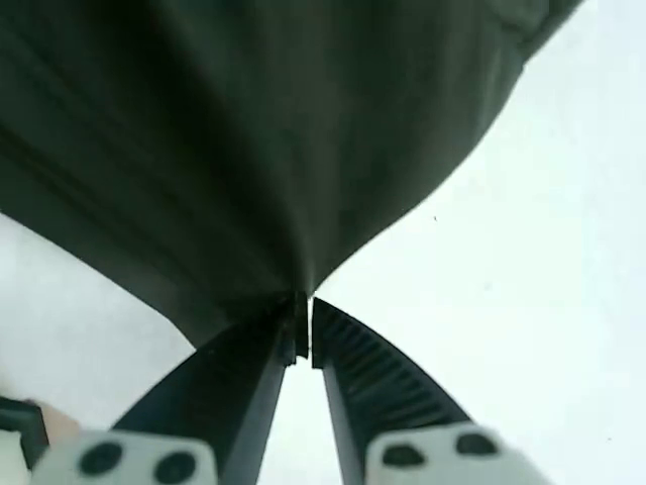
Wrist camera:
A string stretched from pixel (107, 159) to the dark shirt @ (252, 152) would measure 0.036 m.
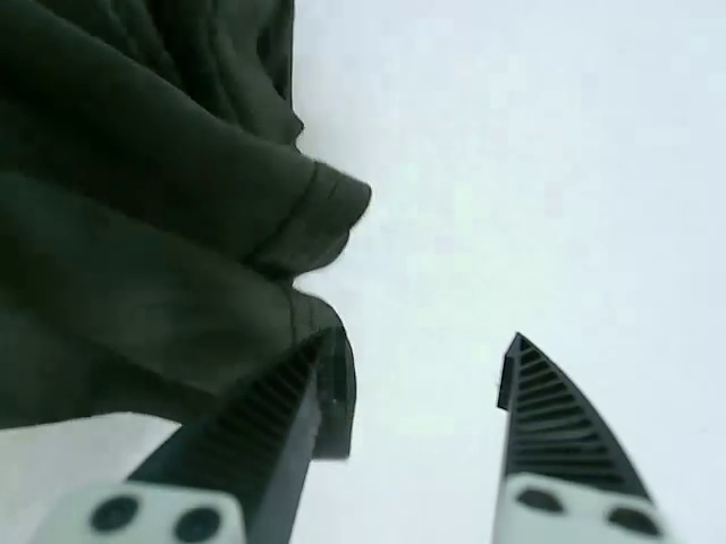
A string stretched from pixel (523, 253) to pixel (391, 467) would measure 0.102 m.
